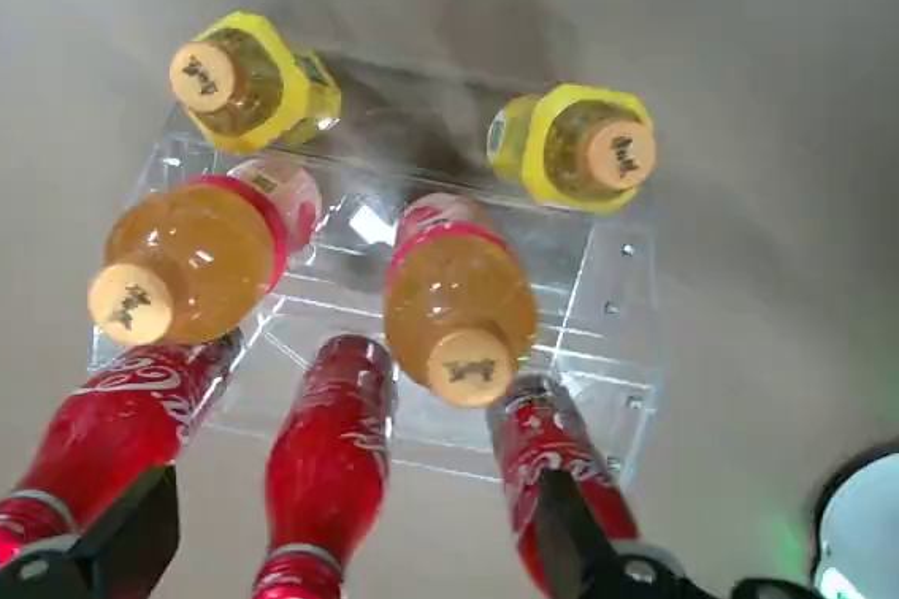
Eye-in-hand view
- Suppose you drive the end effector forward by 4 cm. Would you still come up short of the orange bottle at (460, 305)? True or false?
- True.
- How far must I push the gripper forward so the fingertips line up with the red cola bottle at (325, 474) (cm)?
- 7.0 cm.
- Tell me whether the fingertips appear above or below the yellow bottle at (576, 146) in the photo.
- Below.
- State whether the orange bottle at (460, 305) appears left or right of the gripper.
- Right.
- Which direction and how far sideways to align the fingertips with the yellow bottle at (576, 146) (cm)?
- 8.8 cm right.
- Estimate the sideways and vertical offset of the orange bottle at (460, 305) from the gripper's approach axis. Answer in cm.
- 3.2 cm right, then 3.1 cm up.
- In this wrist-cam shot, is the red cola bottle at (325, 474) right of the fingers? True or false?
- False.
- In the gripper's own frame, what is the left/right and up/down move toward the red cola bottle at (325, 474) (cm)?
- 1.9 cm left, then 3.2 cm down.
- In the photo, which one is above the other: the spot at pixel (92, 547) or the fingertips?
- The fingertips.
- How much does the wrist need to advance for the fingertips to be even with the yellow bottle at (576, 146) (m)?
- 0.135 m.
